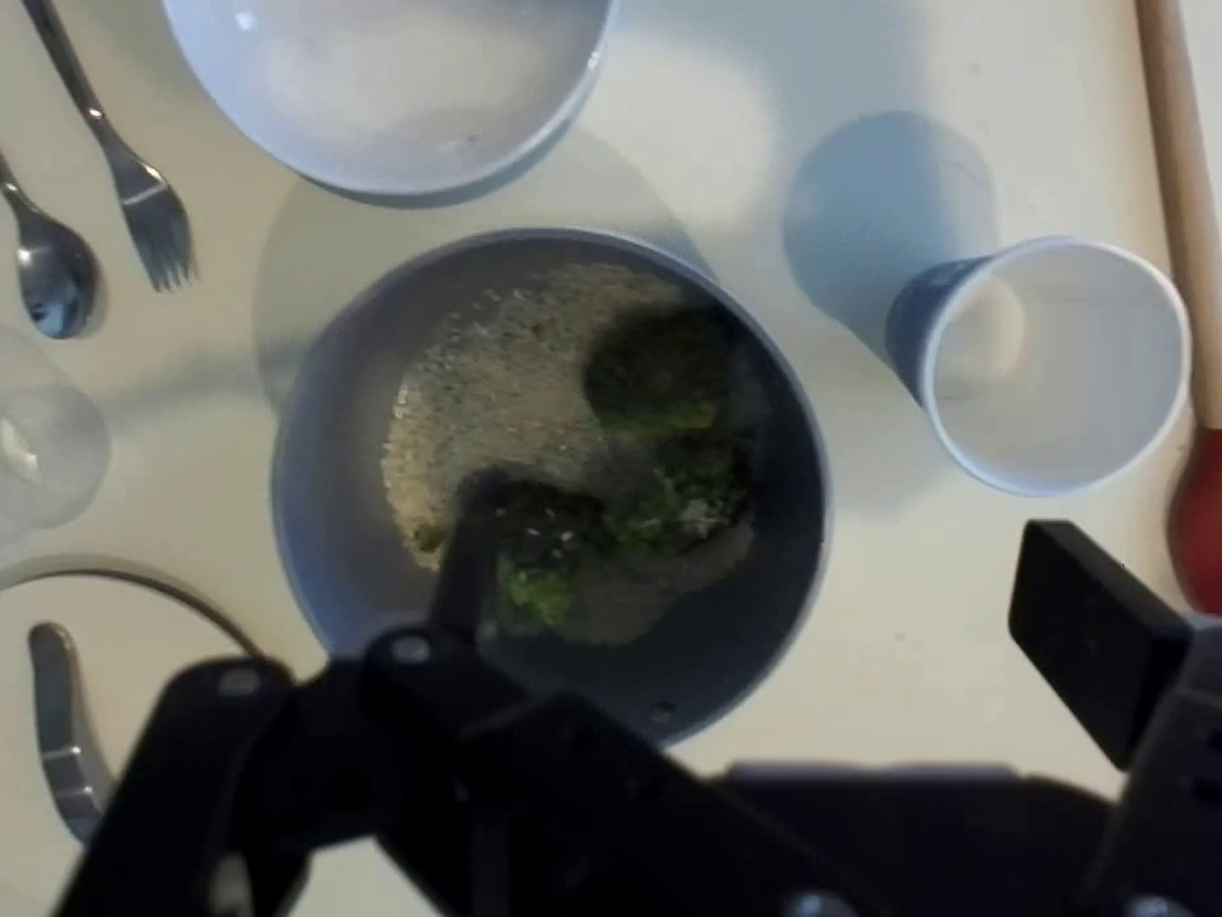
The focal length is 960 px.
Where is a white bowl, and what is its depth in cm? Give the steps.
Position in the image: (400, 80)
Opposite edges: (203, 84), (591, 84)
Apparent span = 591 - 203 = 388 px
True span ~ 15.2 cm
Depth = focal length * true span / apparent span = 960 * 15.2 / 388 = 37.6 cm
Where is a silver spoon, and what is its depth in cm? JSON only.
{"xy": [56, 260], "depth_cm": 44.2}
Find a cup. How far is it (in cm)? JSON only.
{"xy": [1034, 329], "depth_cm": 43.3}
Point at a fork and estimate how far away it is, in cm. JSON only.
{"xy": [155, 214], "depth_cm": 44.1}
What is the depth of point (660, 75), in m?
0.414
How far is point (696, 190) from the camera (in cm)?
42.5
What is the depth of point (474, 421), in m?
0.430
